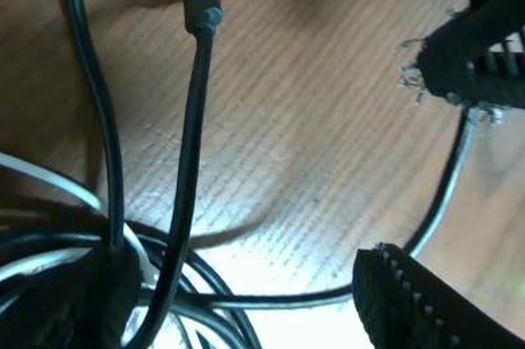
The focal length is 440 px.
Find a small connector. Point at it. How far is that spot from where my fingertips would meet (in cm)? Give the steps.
Where the fingertips would meet: pixel (243, 269), depth ≈ 9.5 cm
Small connector: pixel (201, 0), depth ≈ 13.6 cm
Ahead = object depth - fingertip depth = 13.6 - 9.5 = 4.1 cm
Right of the fingertips ≈ -1.4 cm
Down from the fingertips ≈ -7.0 cm
Straight-line distance = √(ahead² + right² + down²) = √(4.1² + (-1.4)² + (-7.0)²) = 8.2 cm
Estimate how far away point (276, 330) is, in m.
0.169
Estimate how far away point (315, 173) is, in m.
0.178
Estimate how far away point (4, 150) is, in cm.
12.4
